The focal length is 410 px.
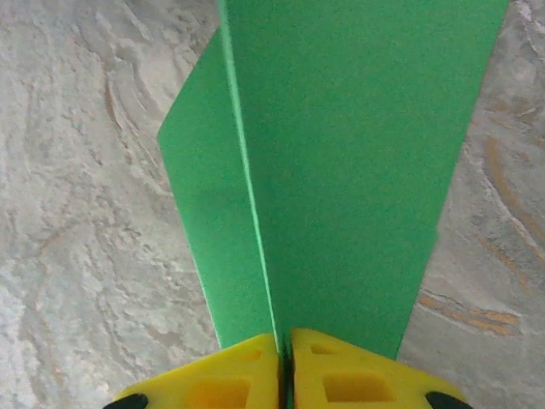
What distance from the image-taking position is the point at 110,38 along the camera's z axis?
0.532ft

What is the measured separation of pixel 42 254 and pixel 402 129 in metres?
0.121

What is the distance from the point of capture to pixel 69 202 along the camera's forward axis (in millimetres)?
140

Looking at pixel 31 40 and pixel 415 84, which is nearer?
pixel 415 84

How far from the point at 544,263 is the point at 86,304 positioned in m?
0.130

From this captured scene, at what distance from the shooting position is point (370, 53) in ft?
0.393

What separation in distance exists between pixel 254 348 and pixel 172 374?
17 millimetres

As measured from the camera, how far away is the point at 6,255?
138 millimetres

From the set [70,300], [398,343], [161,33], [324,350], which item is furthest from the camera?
[161,33]

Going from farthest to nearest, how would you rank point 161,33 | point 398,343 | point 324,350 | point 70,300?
point 161,33
point 70,300
point 398,343
point 324,350

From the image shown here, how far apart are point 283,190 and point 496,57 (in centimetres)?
7.9

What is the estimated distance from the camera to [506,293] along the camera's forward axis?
0.100 m

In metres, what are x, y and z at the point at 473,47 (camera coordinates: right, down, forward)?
(0.061, -0.048, 0.120)

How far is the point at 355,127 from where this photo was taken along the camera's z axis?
11.6 cm

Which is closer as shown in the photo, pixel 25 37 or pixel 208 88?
pixel 208 88

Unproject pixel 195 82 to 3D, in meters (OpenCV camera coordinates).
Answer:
(-0.027, -0.043, 0.143)

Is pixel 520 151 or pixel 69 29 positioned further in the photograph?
pixel 69 29

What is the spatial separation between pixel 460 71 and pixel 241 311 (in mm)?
94

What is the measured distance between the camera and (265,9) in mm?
124

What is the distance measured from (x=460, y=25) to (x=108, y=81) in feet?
0.412

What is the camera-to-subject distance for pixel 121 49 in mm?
159

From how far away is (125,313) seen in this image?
12.2 centimetres

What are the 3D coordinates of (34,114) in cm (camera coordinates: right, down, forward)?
(-9.2, -3.5, 15.8)
